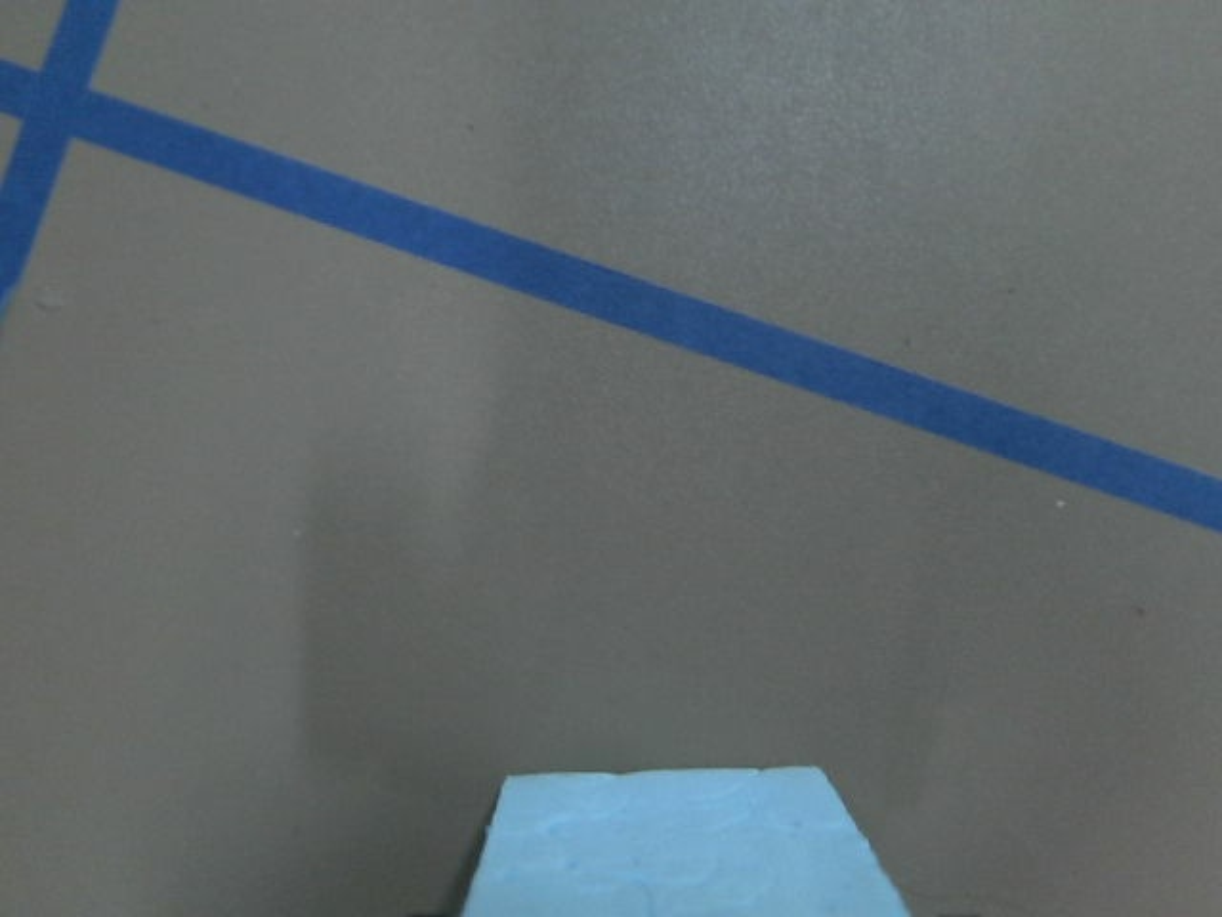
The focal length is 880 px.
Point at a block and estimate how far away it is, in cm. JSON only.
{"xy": [655, 841], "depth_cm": 14.4}
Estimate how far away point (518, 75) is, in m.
0.170
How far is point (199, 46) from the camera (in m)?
0.170
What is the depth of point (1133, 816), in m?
0.174
